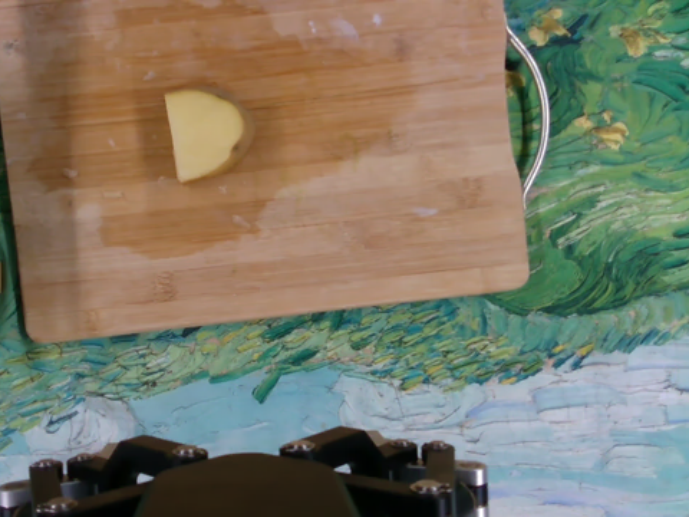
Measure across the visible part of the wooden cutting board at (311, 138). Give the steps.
Actual size ≈ 32.9 cm
Endpoints: (9, 172), (506, 117)
Size in the image = √((506 − 9)² + (172 − 117)²) = 500 px
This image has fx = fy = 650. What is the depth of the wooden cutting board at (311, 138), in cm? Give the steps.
Distance = focal length × actual size / size in the image = 650 × 32.9 / 500 = 42.8 cm
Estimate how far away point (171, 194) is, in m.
0.428
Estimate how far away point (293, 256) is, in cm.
43.2
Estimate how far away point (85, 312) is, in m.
0.430
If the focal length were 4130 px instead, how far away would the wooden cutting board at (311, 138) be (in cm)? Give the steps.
Distance = focal length × actual size / size in the image = 4130 × 32.9 / 500 = 271.8 cm
